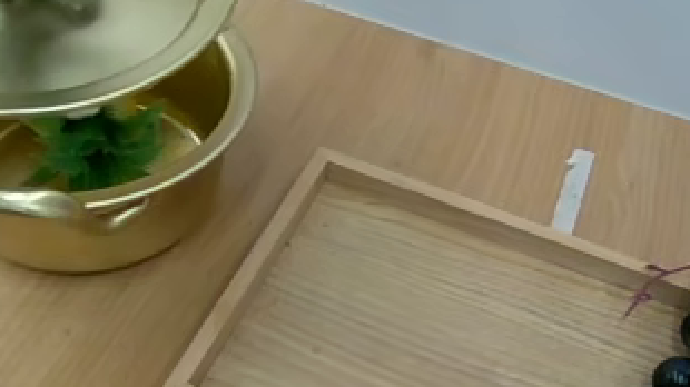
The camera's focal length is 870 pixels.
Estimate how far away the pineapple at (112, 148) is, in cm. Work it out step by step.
Real size ~ 5.6 cm
Edges: (44, 151), (164, 146)
Size in the image = sqrt((164 - 44)**2 + (151 - 146)**2) = 120 px
Distance from the camera = focal length * real size / size in the image = 870 * 5.6 / 120 = 40.6 cm
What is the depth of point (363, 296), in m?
0.403
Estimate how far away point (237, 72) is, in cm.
40.3
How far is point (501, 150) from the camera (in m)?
0.492
